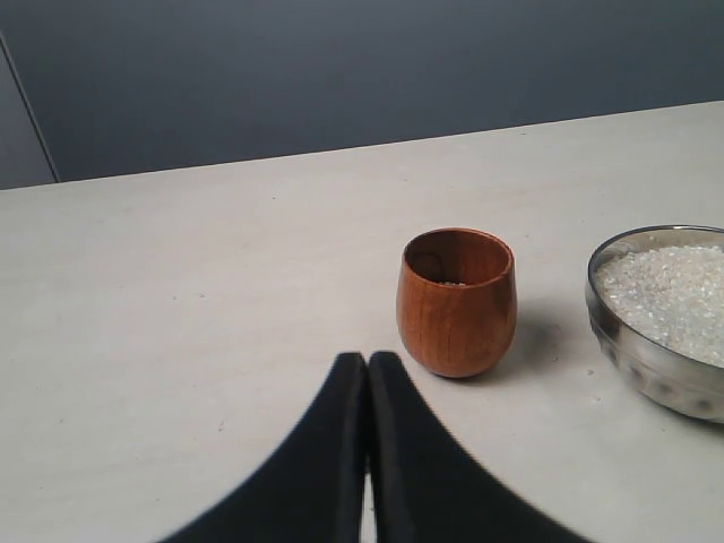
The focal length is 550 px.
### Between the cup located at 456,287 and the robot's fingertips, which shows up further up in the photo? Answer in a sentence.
The cup located at 456,287 is further up in the photo.

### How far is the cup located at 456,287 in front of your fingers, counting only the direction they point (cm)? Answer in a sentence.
Depth-wise, along the approach, the cup located at 456,287 lies in front of the fingers by 18.3 cm.

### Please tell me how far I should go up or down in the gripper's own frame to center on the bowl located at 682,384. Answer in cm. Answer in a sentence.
The gripper's vertical error to the bowl located at 682,384, expressed in its own frame, is 9.3 cm down.

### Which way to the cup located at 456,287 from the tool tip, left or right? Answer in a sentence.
Measured against the claw, the cup located at 456,287 lies right.

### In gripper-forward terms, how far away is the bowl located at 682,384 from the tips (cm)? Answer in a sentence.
The along-axis distance from the fingertips to the bowl located at 682,384 works out to 14.1 cm.

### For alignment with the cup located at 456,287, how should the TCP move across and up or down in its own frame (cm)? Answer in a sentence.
The sideways and vertical offset from the gripper's axis to the cup located at 456,287 is 5.2 cm right and 5.9 cm down.

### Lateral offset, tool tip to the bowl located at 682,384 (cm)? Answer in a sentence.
The lateral offset of the bowl located at 682,384 from the gripper fingertips is 16.1 cm right.

